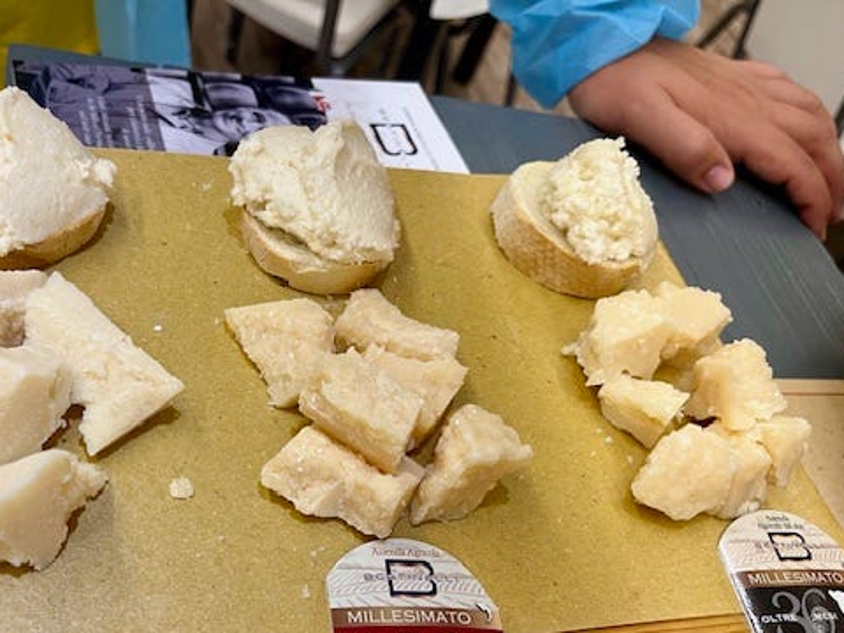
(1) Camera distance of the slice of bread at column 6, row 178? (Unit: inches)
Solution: The slice of bread at column 6, row 178 sits about 14.1 in away.
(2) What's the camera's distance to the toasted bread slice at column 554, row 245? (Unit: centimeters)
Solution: The toasted bread slice at column 554, row 245 sits about 40.9 cm away.
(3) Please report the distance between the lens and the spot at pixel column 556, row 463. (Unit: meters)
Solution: Somewhere near 0.374 m.
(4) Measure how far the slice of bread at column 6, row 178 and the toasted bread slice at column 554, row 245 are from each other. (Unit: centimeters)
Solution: Somewhere around 17.3 cm.
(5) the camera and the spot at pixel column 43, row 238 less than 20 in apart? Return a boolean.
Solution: true
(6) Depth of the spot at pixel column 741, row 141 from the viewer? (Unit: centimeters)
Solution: The camera is 51.1 cm from the spot at pixel column 741, row 141.
